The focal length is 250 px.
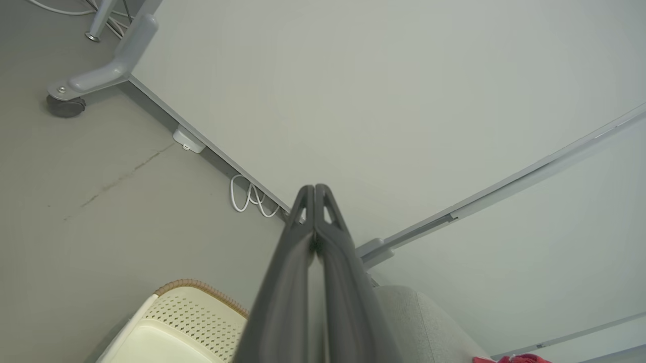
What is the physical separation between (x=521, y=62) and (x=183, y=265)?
0.938 metres

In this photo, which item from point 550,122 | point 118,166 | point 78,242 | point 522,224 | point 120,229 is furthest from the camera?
point 522,224

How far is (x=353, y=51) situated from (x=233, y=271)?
0.641m

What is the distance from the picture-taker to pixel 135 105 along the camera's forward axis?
693 mm

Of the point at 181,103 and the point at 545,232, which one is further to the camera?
the point at 545,232

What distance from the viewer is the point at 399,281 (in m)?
1.049

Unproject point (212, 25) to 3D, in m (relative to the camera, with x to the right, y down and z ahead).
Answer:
(-0.263, -0.351, 0.570)

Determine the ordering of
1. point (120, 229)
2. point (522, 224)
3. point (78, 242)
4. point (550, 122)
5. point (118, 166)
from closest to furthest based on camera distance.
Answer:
1. point (78, 242)
2. point (120, 229)
3. point (118, 166)
4. point (550, 122)
5. point (522, 224)

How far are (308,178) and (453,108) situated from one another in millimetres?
460

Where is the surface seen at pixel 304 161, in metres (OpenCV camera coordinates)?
(-0.058, -0.037, 0.758)

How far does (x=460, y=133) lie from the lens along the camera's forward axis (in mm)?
684

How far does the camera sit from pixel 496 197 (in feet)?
2.621

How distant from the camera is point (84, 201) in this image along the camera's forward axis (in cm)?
47.0

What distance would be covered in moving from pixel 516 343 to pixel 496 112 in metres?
1.418

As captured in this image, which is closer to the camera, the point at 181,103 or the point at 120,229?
the point at 120,229

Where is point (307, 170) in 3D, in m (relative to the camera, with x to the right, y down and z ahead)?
(-0.051, -0.010, 0.774)

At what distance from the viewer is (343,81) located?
625mm

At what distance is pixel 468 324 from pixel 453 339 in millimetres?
827

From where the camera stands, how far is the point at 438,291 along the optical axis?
1.076 m

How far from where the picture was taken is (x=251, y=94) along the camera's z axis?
65.3cm

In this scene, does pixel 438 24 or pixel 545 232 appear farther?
pixel 545 232

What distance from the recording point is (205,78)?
636mm

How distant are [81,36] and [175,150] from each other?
17.18 inches
